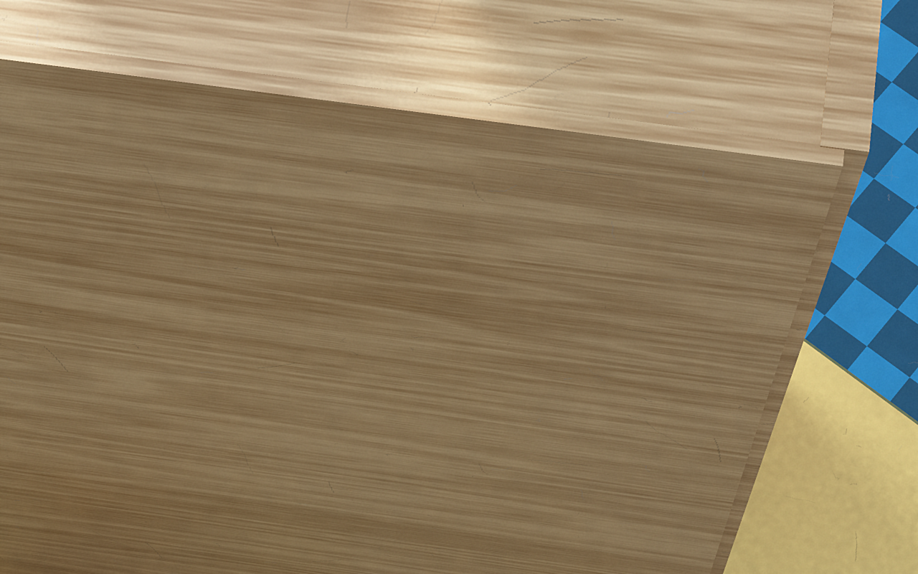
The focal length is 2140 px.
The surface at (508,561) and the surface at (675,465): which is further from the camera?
the surface at (508,561)
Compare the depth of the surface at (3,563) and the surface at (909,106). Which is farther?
the surface at (909,106)
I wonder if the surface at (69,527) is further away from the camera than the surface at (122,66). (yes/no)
yes
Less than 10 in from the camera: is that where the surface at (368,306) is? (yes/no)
no
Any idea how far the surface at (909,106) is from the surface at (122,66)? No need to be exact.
approximately 53 in
